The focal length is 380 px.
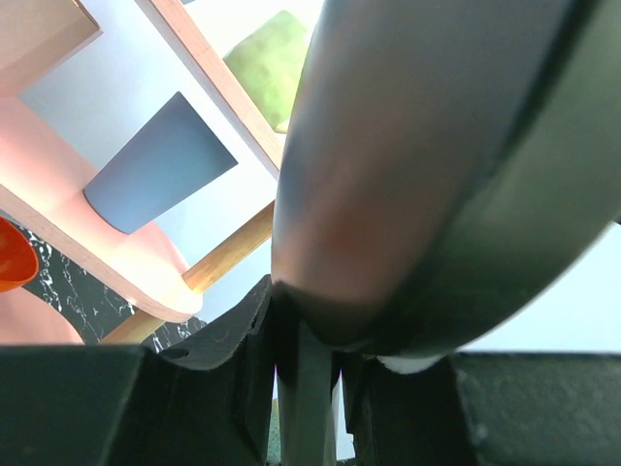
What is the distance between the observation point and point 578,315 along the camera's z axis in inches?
36.16

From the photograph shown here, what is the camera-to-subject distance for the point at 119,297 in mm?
690

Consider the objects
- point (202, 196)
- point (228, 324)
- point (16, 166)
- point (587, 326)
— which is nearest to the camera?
point (228, 324)

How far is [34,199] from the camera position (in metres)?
0.267

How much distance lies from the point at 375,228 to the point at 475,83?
2.5cm

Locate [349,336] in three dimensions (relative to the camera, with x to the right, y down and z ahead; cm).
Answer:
(0.7, 1.8, 7.0)

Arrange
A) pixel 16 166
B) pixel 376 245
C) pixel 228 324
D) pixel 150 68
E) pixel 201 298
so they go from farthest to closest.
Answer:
pixel 150 68 → pixel 201 298 → pixel 16 166 → pixel 228 324 → pixel 376 245

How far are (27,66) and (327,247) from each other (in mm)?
303

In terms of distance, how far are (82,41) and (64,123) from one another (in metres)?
0.333

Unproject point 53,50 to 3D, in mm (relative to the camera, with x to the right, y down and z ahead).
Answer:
(-183, -131, 265)

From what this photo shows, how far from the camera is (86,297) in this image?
1.972 ft

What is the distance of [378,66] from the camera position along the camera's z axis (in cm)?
6.3

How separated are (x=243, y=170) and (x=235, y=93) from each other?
47.0 centimetres

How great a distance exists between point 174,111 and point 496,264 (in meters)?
0.343

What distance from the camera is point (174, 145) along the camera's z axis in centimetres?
33.5

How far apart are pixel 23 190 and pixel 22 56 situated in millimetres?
91

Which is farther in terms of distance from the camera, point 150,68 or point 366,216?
point 150,68

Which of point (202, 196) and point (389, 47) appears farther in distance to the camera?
point (202, 196)

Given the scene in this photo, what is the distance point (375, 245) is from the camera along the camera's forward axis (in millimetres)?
60

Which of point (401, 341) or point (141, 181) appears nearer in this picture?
point (401, 341)

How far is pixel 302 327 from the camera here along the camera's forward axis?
9.0cm

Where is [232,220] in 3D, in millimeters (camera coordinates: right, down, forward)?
(-170, -34, 810)

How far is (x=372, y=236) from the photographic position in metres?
0.062
